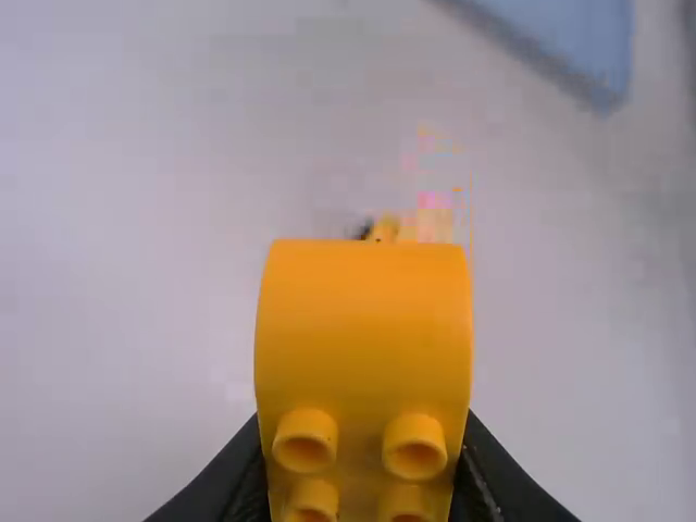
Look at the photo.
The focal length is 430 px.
1. Find the depth of the curved yellow block @ 364,338. Roughly is fine.
7 cm.
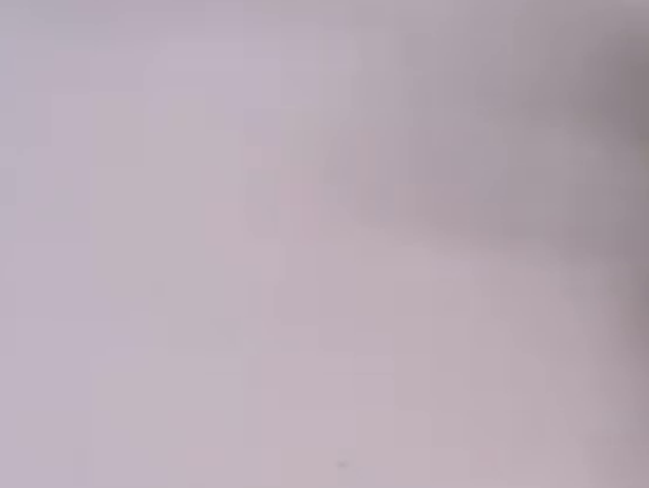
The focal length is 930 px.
2. Find the depth of point 312,102. Roughly is fine.
34 cm.
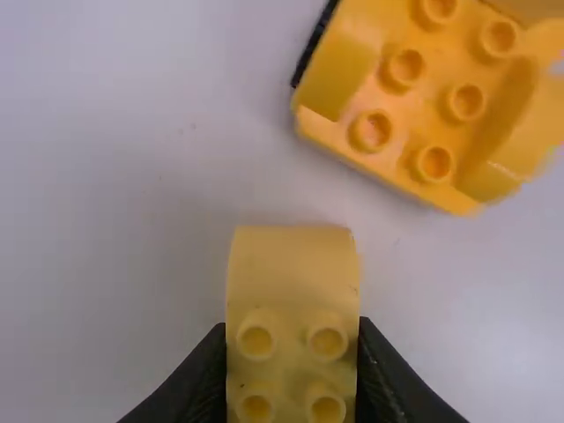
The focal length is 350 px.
3. Find the depth of the yellow block @ 293,273. Roughly is fine.
8 cm.
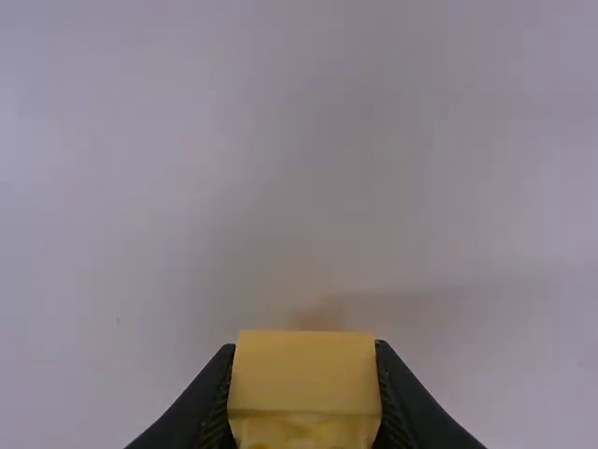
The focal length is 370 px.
4. Find the depth of the yellow block @ 304,359. Roughly is fine.
8 cm.
